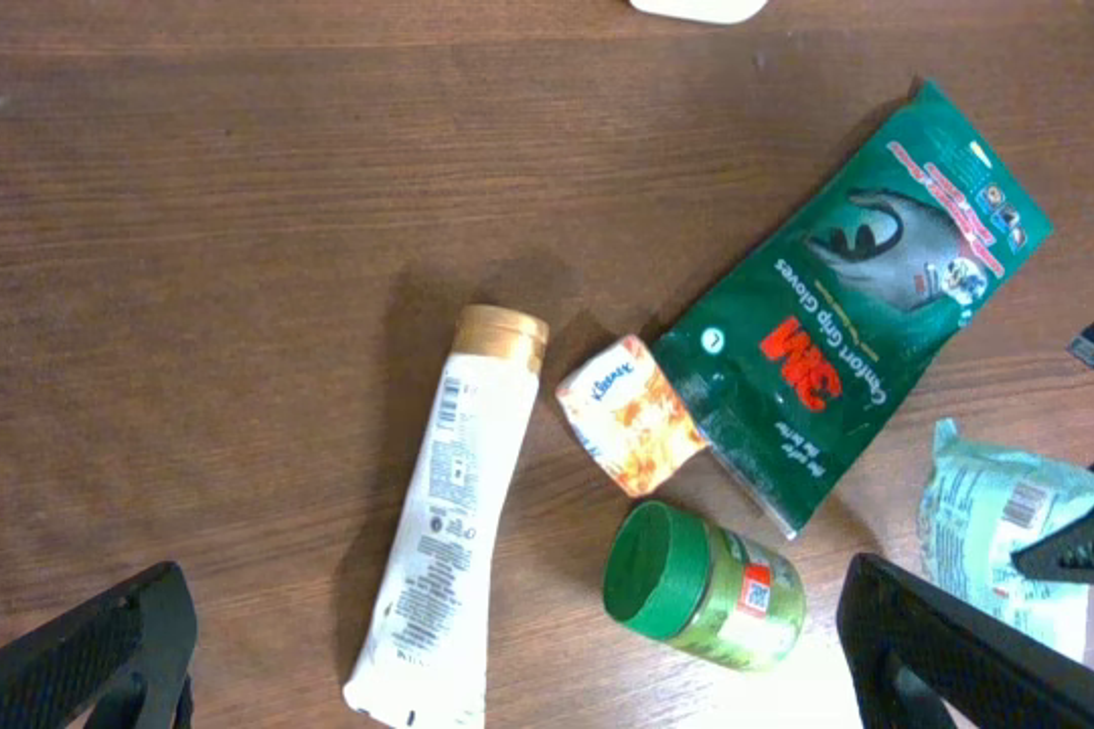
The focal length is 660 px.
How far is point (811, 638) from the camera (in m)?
0.399
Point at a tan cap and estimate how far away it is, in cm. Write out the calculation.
Location: (499, 333)
Endpoints: (459, 324), (543, 347)
Span in pixels = sqrt((543 - 459)^2 + (347 - 324)^2) = 87 px
Actual span: about 4.3 cm
Distance from the camera = focal length * actual span / span in pixels = 660 * 4.3 / 87 = 32.6 cm
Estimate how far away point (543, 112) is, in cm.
38.8
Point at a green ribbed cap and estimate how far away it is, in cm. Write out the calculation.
Location: (655, 574)
Endpoints: (637, 630), (677, 511)
Span in pixels = sqrt((677 - 637)^2 + (630 - 511)^2) = 126 px
Actual span: about 6.1 cm
Distance from the camera = focal length * actual span / span in pixels = 660 * 6.1 / 126 = 32.0 cm
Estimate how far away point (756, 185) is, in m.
0.419
